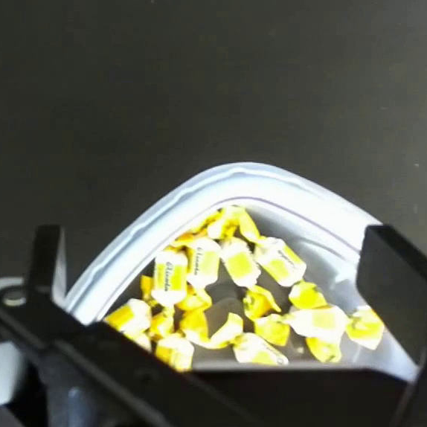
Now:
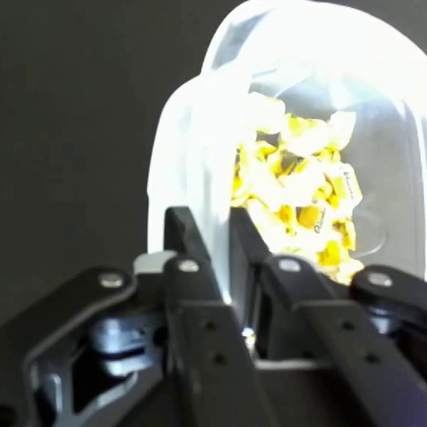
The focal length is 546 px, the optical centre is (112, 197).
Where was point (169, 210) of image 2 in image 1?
moved
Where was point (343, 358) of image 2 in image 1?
on the gripper
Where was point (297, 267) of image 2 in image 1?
moved
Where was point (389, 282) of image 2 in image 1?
on the gripper
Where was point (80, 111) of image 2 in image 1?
[128, 169]
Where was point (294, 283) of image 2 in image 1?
on the gripper
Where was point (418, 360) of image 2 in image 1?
on the gripper
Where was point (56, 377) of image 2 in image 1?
on the gripper
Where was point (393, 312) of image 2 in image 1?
on the gripper
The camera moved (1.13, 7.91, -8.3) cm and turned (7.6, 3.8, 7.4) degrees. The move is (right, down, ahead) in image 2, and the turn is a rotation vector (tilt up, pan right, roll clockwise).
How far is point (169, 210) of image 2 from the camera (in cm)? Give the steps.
In image 1: it moved, so can't triangulate
Depth ≈ 16.6 cm
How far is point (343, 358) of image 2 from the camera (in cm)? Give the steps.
In image 1: it moves with the camera, so can't triangulate
Depth ≈ 8.9 cm
